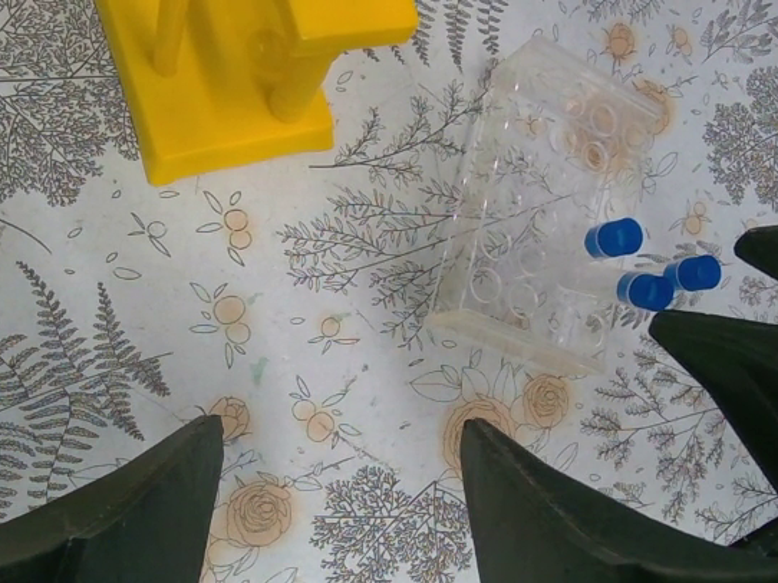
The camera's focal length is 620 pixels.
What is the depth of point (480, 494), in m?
0.130
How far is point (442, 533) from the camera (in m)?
0.277
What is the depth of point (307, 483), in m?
0.256
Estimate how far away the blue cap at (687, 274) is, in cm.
21.1
